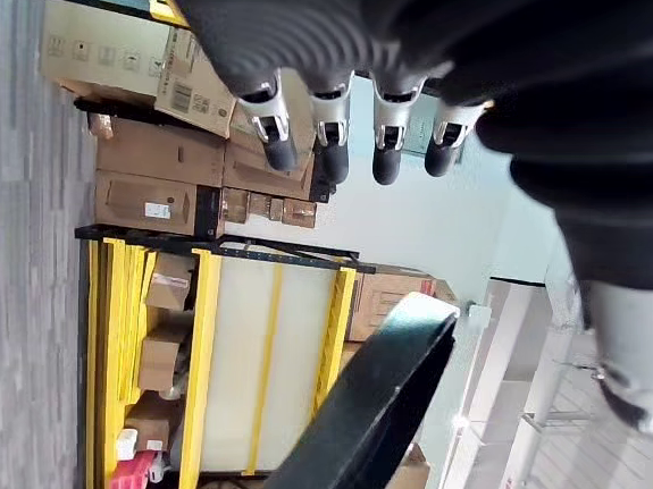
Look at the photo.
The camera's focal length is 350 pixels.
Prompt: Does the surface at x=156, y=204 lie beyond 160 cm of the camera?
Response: nope

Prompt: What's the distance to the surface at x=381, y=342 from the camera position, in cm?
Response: The surface at x=381, y=342 lies at roughly 15.5 cm from the camera.

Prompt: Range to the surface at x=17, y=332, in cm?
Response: The distance from the camera to the surface at x=17, y=332 is 99.0 cm.

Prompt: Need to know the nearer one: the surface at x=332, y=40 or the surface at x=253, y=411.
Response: Comparing the surface at x=332, y=40 and the surface at x=253, y=411, the smaller distance from the camera belongs to the surface at x=332, y=40.

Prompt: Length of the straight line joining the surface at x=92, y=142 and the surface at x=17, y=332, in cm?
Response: The distance separating the surface at x=92, y=142 and the surface at x=17, y=332 is roughly 58.9 cm.

